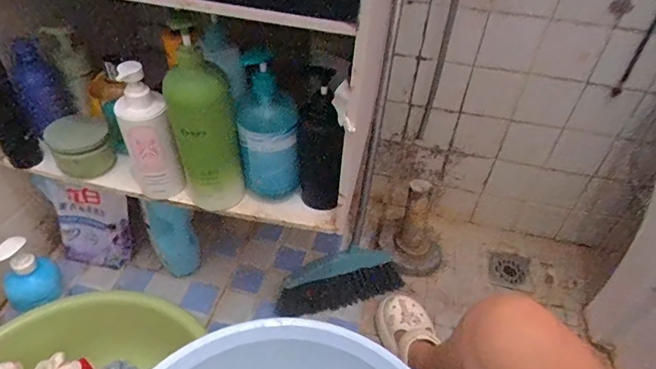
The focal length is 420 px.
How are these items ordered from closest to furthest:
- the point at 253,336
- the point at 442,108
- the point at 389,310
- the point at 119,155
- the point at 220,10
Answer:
the point at 220,10 < the point at 253,336 < the point at 119,155 < the point at 389,310 < the point at 442,108

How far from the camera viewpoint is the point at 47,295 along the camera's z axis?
2.510ft

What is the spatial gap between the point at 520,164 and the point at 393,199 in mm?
335

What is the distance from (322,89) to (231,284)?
1.841 ft

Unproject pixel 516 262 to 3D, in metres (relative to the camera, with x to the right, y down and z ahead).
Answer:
(0.490, 0.202, 1.102)

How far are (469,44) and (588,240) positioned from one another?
648 mm

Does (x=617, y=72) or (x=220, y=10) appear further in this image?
(x=617, y=72)

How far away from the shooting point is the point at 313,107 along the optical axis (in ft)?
1.80

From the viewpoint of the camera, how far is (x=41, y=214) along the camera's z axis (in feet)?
2.85

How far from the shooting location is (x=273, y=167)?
58.8 cm

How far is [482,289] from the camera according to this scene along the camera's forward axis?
1.03m

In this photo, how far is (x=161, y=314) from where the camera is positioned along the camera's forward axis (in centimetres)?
70.8

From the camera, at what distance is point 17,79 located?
62.1 centimetres

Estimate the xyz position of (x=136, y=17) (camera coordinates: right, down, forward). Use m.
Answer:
(-0.280, -0.243, 0.619)

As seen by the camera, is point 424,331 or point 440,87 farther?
point 440,87

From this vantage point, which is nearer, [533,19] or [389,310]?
[533,19]

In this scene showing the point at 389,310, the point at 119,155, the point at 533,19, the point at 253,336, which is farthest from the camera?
the point at 389,310

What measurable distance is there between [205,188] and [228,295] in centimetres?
38.7

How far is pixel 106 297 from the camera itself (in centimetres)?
71.6

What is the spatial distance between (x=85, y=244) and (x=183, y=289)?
0.23 metres

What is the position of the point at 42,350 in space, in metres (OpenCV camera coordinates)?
(-0.478, 0.278, 0.710)

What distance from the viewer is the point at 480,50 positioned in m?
0.88

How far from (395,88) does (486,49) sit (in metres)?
0.20
